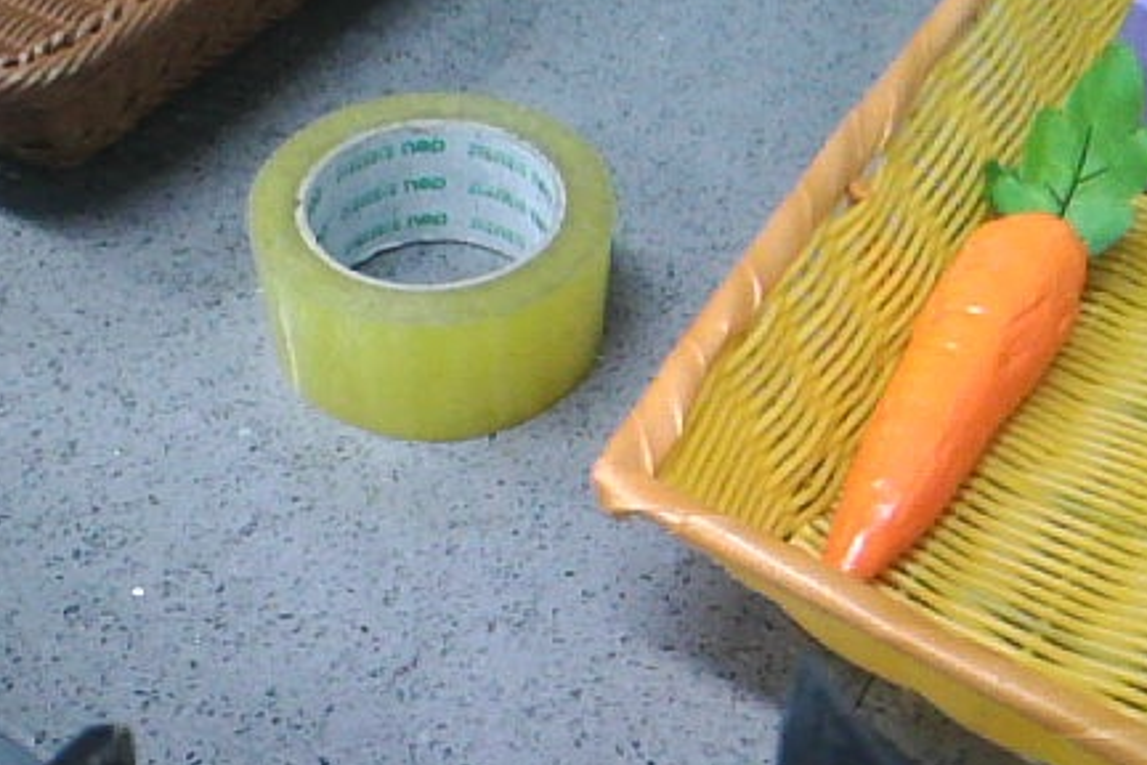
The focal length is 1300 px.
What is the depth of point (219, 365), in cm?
42.0
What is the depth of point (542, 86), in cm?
51.2
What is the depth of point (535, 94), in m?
0.508
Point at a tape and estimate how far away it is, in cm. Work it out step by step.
Position in the image: (465, 357)
Edge pixels: (258, 266), (609, 266)
Size in pixels = 609 − 258 = 351 px
True size ≈ 10.2 cm
Distance = focal length × true size / size in pixels = 1300 × 10.2 / 351 = 37.8 cm
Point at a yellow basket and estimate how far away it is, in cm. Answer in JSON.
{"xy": [1097, 604], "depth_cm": 34.1}
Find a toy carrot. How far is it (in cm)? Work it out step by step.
Position in the image: (991, 325)
Edge pixels: (939, 283), (1059, 351)
Size in pixels = √((1059 − 939)² + (351 − 283)²) = 138 px
True size ≈ 3.7 cm
Distance = focal length × true size / size in pixels = 1300 × 3.7 / 138 = 34.9 cm
